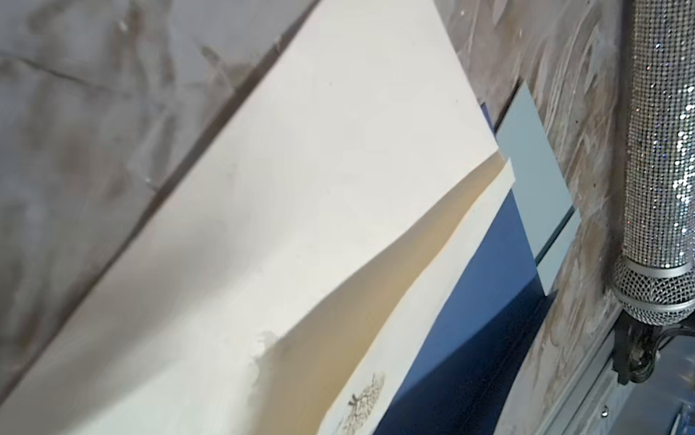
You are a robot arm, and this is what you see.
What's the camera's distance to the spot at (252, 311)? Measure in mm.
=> 130 mm
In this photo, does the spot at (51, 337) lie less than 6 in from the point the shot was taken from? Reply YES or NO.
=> YES
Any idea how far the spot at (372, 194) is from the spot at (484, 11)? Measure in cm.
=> 7.6 cm
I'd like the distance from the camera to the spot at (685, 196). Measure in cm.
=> 28.2 cm
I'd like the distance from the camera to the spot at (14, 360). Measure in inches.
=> 3.6 in
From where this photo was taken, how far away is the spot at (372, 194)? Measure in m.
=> 0.152 m
